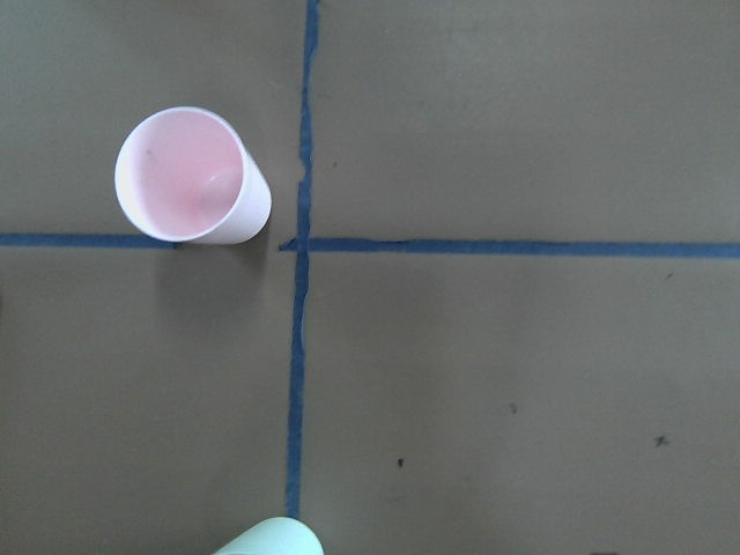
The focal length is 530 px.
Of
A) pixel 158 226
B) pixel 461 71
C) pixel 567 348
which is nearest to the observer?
pixel 158 226

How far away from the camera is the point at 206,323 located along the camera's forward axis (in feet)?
1.229

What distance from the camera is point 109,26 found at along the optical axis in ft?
1.317

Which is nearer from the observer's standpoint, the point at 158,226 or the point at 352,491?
the point at 158,226

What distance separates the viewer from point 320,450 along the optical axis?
0.359 m

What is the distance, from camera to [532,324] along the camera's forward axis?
1.155 ft

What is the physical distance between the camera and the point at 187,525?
36.4 centimetres

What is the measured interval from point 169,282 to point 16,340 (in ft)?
0.401

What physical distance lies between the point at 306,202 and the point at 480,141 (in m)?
0.127

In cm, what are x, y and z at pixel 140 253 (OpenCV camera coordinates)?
(-16.6, -1.6, 38.4)

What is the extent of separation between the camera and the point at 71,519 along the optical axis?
372 millimetres

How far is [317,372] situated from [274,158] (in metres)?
0.153

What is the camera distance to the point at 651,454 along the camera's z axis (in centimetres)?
33.8

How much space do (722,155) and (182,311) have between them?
1.242ft

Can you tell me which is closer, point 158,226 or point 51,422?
point 158,226

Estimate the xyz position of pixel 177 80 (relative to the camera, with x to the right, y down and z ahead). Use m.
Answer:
(-0.142, -0.144, 0.392)

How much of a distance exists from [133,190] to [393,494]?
251 mm

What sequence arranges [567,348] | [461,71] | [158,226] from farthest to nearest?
1. [461,71]
2. [567,348]
3. [158,226]

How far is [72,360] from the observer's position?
0.382 meters

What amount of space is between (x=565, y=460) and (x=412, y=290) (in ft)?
0.482

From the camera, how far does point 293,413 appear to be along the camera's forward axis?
1.191ft

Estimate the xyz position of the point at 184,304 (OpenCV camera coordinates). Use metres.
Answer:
(-0.132, 0.020, 0.377)

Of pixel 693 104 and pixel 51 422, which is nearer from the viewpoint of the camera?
pixel 693 104
